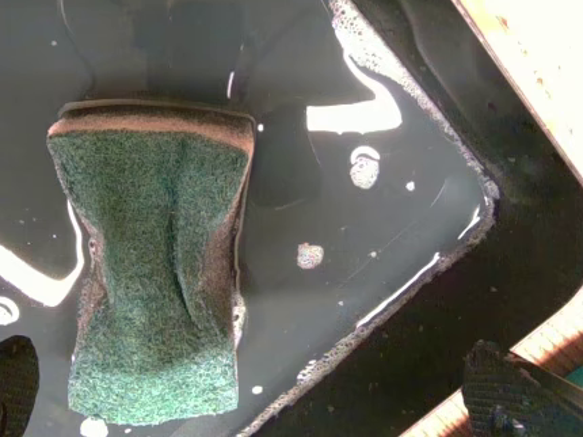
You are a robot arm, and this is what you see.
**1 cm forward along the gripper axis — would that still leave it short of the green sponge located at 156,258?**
yes

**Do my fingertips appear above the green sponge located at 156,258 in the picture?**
No.

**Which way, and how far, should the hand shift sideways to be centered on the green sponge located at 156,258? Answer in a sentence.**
The arm's lateral step to align the jaws with the green sponge located at 156,258 is 2.4 cm to the left.

